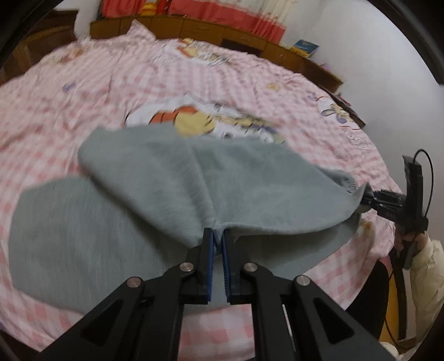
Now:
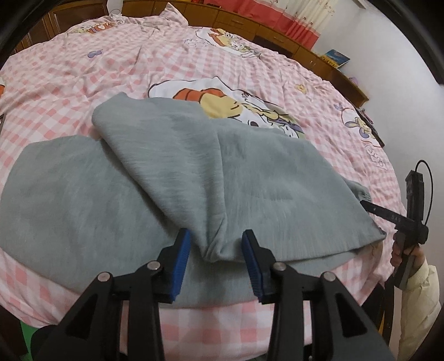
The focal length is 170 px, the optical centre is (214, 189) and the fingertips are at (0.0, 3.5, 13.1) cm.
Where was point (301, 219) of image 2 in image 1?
[286, 215]
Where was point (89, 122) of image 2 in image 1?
[76, 160]
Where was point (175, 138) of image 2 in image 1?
[157, 162]
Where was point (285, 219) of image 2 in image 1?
[271, 218]
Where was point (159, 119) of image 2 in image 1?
[139, 148]
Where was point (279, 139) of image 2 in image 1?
[253, 146]
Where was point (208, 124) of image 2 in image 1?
[185, 144]
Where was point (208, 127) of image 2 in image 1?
[186, 147]
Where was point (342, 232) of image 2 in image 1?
[329, 221]
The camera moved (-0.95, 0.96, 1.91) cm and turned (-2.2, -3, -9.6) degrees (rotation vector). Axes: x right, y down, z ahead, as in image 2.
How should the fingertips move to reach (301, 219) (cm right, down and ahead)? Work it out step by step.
Same point in image 1: (286, 215)
Lens distortion: too large to triangulate
Depth by eye ≈ 17.1 cm
Right of the camera ≈ 9.7 cm
Down from the camera ≈ 3.3 cm
Offset = (right, down, depth) − fingertips = (9.7, 3.3, 17.1) − (0.0, 3.5, 13.1) = (9.7, -0.2, 4.0) cm
Would closing now pinch that exact spot? no
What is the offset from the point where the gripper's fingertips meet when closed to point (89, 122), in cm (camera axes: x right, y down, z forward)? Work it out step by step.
Same point in image 1: (76, 160)
Lens distortion: too large to triangulate
Depth by eye ≈ 16.6 cm
Right of the camera ≈ -16.5 cm
Down from the camera ≈ -8.9 cm
Offset = (right, down, depth) − fingertips = (-16.5, -8.9, 16.6) − (0.0, 3.5, 13.1) = (-16.5, -12.4, 3.5) cm
Would closing now pinch that exact spot? no
